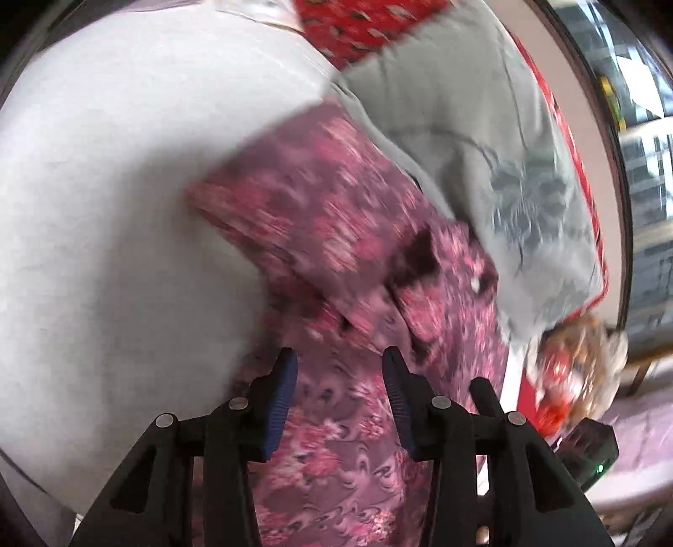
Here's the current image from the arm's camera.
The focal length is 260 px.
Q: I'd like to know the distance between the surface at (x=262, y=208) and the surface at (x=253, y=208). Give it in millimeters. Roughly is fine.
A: 6 mm
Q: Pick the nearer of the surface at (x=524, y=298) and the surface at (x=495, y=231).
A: the surface at (x=495, y=231)
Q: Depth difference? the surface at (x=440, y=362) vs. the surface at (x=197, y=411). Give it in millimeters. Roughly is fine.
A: 141 mm
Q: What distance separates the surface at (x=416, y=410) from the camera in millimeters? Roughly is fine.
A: 77 mm
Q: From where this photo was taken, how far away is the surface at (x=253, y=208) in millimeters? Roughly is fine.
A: 163 mm
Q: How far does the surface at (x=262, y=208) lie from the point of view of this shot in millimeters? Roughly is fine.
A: 166 mm
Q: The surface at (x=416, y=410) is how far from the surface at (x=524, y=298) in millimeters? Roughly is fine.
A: 509 mm
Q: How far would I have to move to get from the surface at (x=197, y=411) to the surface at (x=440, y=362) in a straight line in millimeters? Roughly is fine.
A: 248 mm
